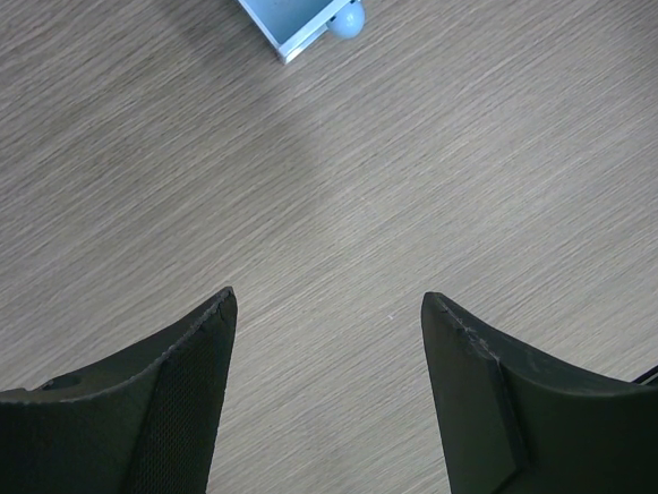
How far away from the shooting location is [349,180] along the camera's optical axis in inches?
10.86

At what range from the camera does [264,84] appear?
252 mm

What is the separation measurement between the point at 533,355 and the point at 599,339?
12.19 inches

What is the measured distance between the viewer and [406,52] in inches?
10.15

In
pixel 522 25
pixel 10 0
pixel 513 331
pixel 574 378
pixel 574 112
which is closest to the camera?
pixel 574 378

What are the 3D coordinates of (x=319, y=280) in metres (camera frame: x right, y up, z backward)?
(-0.006, -0.022, -0.293)

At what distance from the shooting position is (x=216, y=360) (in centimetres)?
12.2

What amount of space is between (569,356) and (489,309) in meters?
0.086

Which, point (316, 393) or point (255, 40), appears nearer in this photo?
point (255, 40)

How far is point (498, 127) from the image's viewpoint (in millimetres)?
279

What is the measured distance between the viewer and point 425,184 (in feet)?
0.930

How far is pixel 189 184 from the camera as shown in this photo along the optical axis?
263 mm

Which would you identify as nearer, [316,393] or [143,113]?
[143,113]

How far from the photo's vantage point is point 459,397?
10.6 centimetres

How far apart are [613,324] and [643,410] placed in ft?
1.153

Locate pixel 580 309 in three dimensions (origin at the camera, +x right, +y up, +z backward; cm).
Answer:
(19.1, -4.8, -33.0)

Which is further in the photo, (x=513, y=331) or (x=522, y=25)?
(x=513, y=331)

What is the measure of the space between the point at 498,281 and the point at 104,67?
0.279 meters

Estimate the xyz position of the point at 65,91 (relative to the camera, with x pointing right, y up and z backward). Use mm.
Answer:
(-141, 84, -240)

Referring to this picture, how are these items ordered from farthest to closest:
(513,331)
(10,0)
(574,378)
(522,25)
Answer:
(513,331) → (522,25) → (10,0) → (574,378)

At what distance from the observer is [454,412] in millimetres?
110

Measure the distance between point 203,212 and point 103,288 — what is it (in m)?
0.077

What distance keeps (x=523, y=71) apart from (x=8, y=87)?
29.3 cm
